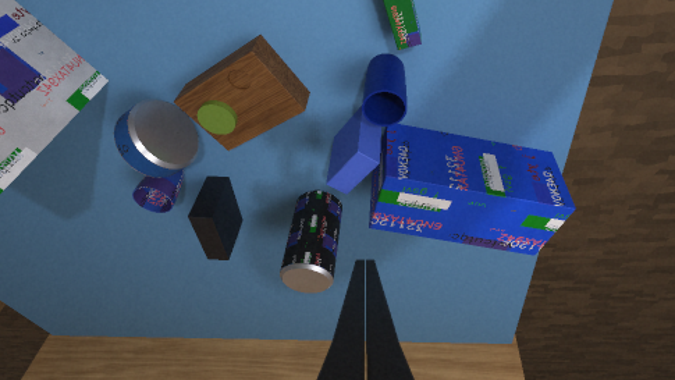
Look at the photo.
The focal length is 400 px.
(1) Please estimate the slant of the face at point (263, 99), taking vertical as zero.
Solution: ~90 degrees.
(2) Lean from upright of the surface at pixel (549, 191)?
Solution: ~0 degrees.
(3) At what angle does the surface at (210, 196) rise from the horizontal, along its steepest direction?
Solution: ~90 degrees.
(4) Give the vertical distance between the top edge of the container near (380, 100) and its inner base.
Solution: ~0.065 m.
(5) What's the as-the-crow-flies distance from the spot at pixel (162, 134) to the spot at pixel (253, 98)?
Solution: ~0.113 m.
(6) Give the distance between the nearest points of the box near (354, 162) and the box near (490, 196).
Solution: ~0.010 m.
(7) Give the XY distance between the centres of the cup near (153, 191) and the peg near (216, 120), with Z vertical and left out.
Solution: ~0.167 m.
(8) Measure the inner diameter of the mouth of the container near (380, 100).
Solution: ~0.038 m.
